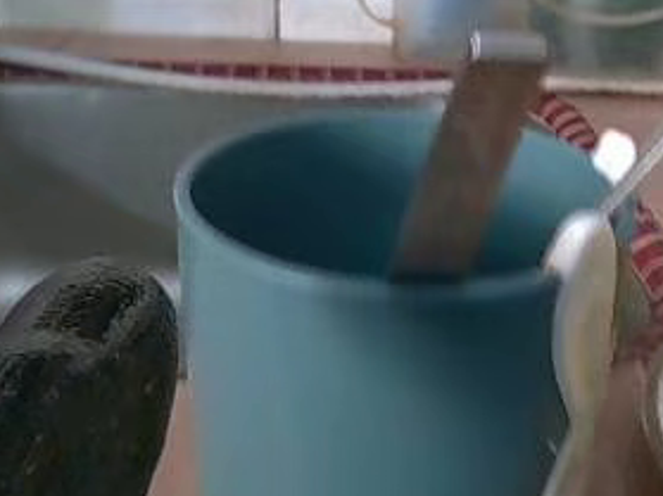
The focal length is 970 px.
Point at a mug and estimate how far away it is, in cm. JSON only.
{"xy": [381, 423], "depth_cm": 15.1}
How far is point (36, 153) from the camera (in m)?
0.578
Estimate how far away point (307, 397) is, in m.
0.150
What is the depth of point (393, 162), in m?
0.213
